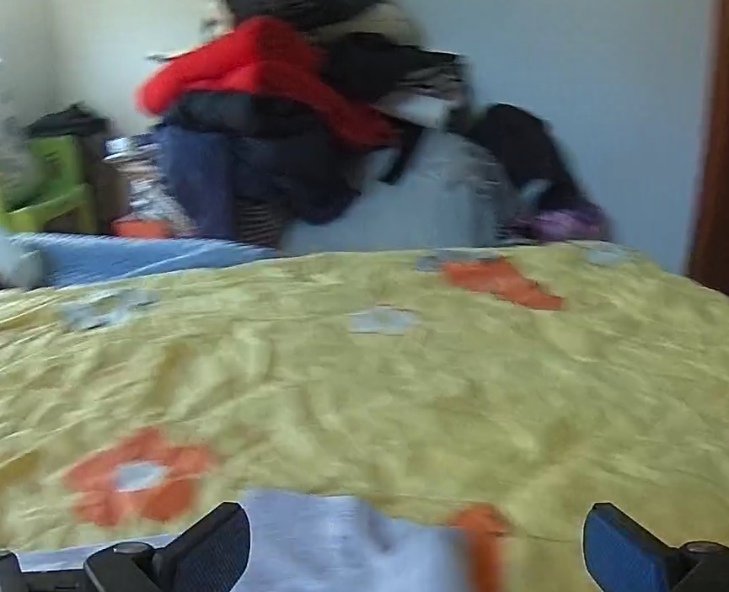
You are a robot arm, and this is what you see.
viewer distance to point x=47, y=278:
78.7 cm
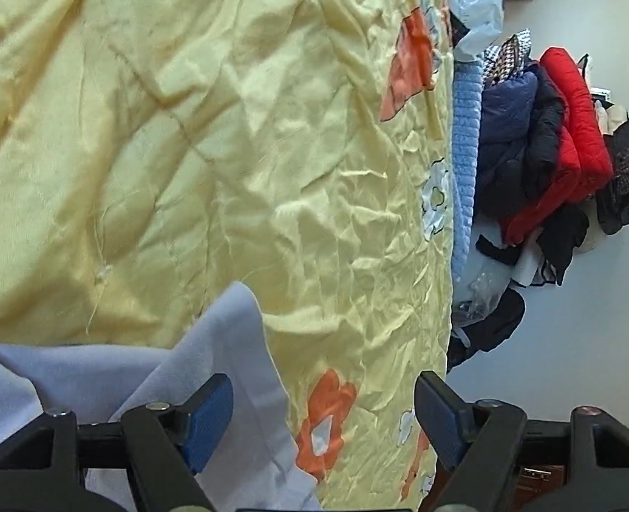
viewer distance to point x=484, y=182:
135.5 cm
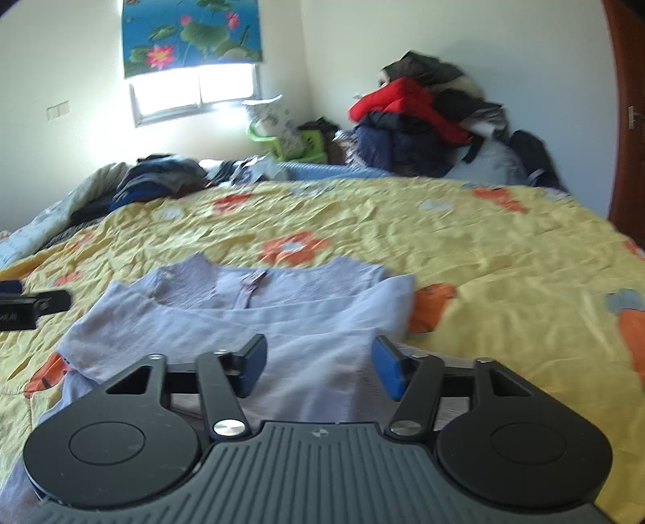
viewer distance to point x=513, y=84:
132.1 cm
